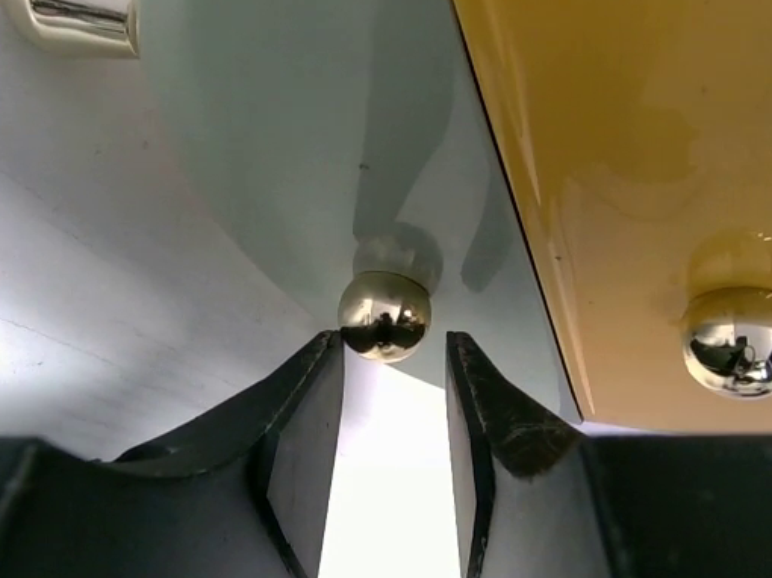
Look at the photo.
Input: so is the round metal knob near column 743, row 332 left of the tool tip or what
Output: Nope
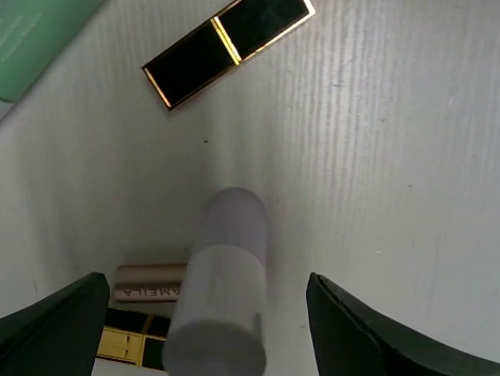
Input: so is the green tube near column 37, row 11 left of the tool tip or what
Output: Yep
